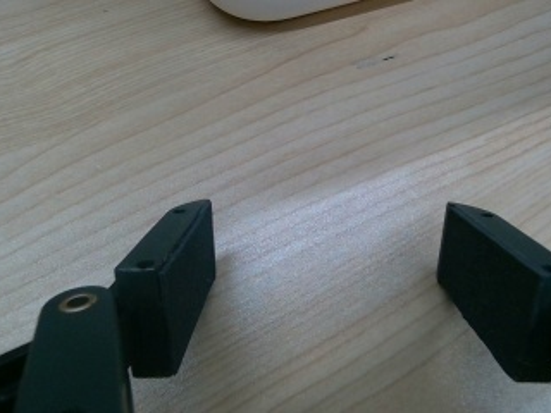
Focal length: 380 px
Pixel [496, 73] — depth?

14.5 centimeters.

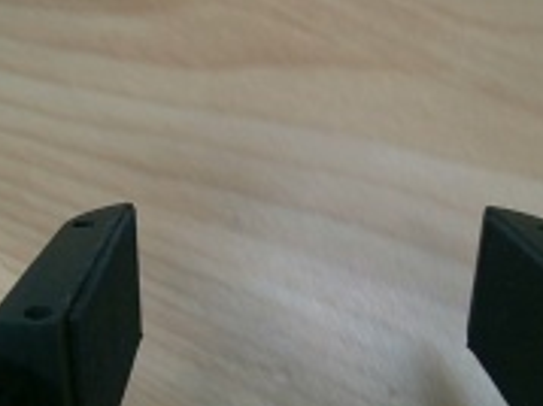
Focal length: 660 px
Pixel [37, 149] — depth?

14.5 centimeters.

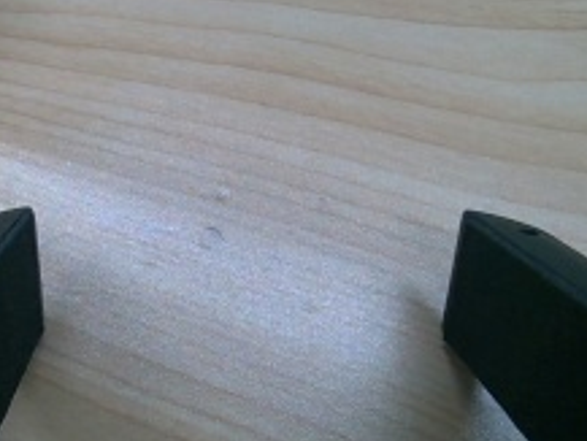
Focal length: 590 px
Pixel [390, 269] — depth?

11.2 centimeters.

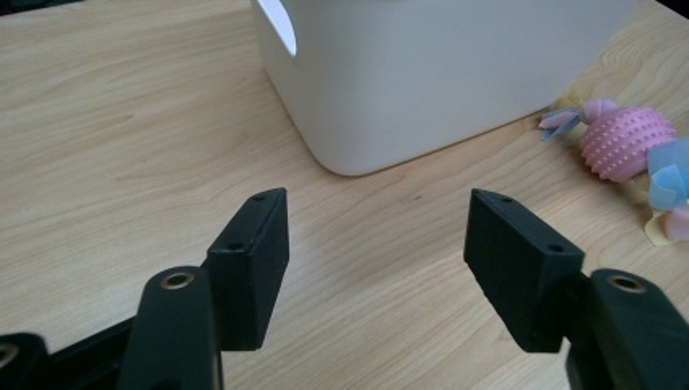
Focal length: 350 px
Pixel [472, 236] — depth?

10.0 centimeters.

